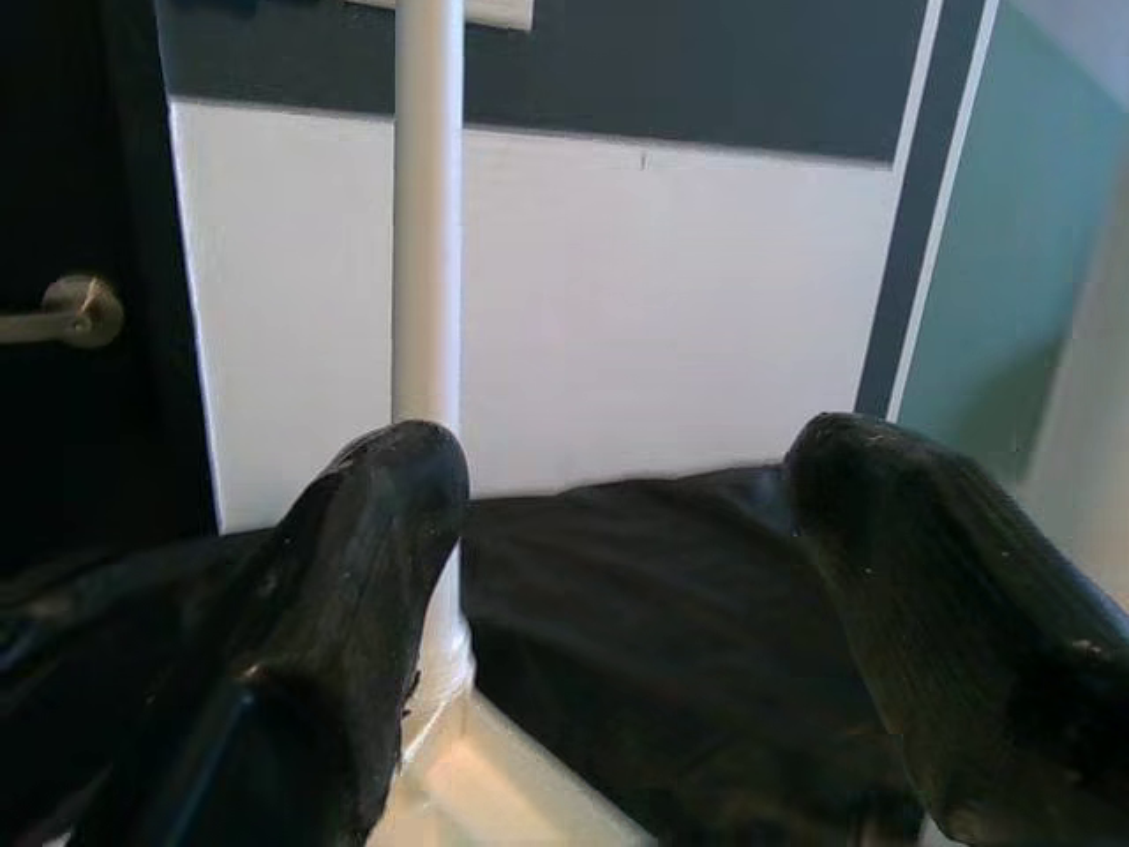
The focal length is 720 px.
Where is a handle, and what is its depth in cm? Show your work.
Location: (80, 316)
Opposite edges: (61, 277), (61, 341)
Size in the image = 341 - 277 = 64 px
True size: about 4.6 cm
Depth = focal length * true size / size in the image = 720 * 4.6 / 64 = 51.7 cm
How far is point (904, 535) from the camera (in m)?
0.07
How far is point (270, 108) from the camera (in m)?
0.52
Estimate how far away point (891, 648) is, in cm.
7.5
